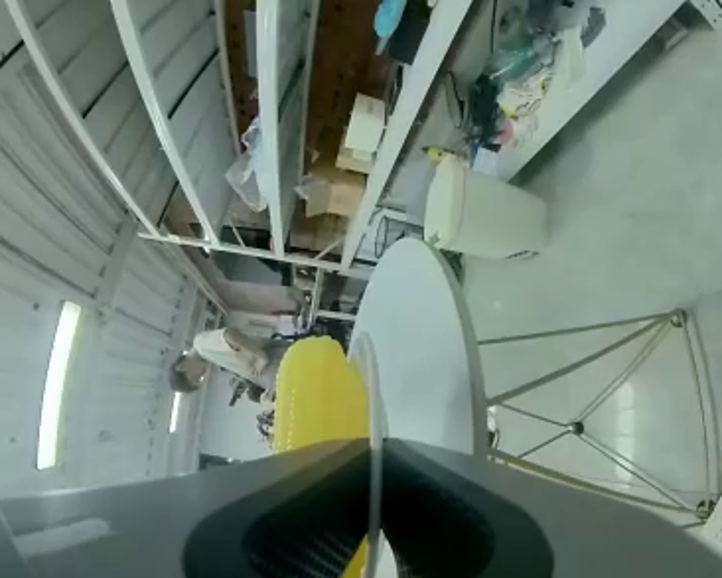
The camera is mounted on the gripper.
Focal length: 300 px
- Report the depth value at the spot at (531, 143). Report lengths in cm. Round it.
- Roughly 79 cm.
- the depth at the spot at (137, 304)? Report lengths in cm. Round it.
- Its depth is about 298 cm.
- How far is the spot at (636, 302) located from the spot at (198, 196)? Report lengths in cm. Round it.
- About 166 cm.
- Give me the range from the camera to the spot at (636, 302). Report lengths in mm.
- The depth is 542 mm.
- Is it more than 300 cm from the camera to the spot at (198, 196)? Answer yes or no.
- no
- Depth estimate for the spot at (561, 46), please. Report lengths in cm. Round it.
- Roughly 61 cm from the viewpoint.
